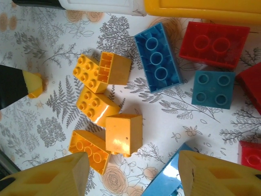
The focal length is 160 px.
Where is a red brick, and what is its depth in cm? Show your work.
Location: (214, 43)
Edges: (183, 37), (242, 49)
Apparent span = sqrt((242 - 183)^2 + (49 - 37)^2) = 60 px
Actual span: about 4.8 cm
Distance from the camera = focal length * actual span / apparent span = 160 * 4.8 / 60 = 12.8 cm
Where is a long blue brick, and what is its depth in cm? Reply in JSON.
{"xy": [163, 182], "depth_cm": 14.8}
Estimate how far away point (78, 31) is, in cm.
23.6
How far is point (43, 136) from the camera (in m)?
0.28
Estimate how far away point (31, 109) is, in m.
0.30
